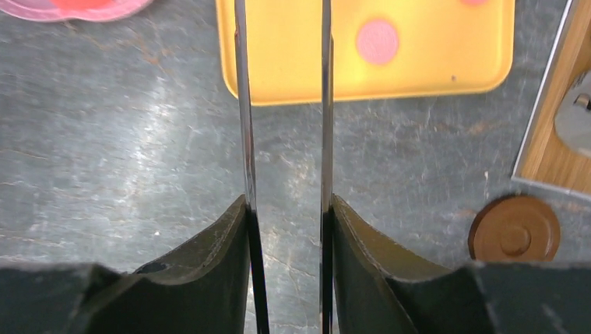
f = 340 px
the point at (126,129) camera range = 347 millimetres
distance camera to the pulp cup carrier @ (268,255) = pulp cup carrier not visible
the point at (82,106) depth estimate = 339 millimetres
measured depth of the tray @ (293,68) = 348 millimetres
